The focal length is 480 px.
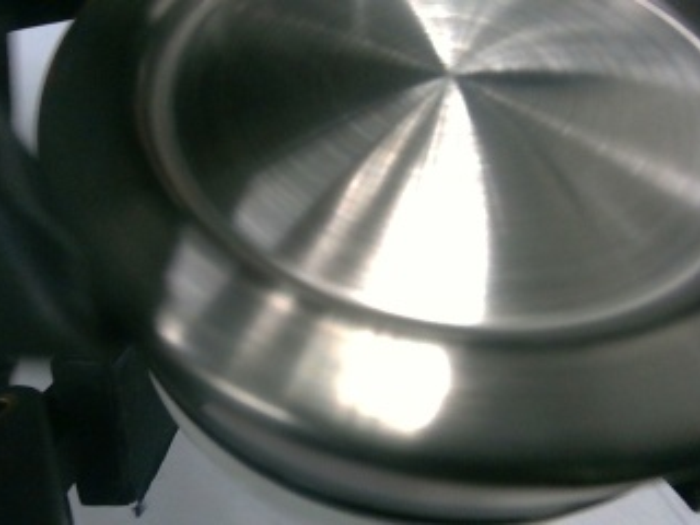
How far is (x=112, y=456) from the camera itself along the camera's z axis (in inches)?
2.57

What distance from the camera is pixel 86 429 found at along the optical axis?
6.5 centimetres

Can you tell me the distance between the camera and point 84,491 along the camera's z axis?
6.7 centimetres

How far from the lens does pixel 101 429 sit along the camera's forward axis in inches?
2.55

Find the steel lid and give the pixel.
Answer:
(451, 197)
